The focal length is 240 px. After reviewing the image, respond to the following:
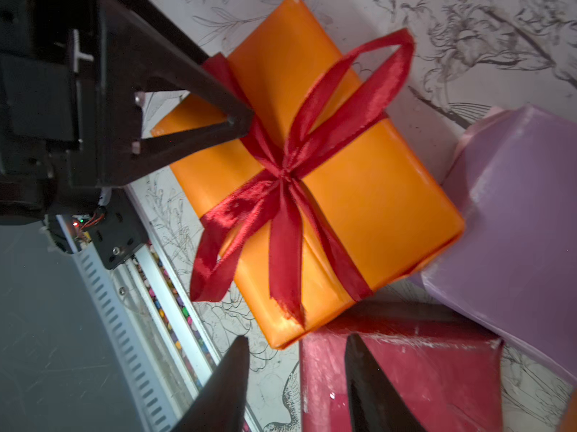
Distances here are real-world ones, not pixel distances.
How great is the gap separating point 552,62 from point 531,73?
1.8 cm

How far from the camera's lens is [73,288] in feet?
1.15

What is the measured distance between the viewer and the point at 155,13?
14.1 cm

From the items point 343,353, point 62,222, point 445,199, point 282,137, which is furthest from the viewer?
point 62,222

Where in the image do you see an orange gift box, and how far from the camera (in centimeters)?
[368, 194], 14.3 centimeters

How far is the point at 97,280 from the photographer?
341 mm

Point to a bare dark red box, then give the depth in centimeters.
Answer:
[424,373], 16.4 centimeters

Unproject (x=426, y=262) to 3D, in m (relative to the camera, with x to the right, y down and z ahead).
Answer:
(0.080, 0.025, 0.139)

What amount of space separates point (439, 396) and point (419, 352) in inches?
1.11

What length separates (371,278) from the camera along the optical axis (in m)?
0.14

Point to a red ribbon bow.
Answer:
(283, 175)

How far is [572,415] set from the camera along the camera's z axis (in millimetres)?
195

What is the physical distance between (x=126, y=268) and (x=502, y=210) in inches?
15.73

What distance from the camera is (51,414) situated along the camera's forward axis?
35.7 centimetres

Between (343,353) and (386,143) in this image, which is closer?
(386,143)

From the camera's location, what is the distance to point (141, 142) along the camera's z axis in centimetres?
11.2

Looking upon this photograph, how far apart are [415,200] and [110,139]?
149mm

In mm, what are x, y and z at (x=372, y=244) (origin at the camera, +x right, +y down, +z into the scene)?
(50, 16, 143)

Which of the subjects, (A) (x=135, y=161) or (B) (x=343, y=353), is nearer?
(A) (x=135, y=161)

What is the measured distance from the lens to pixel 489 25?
223 millimetres
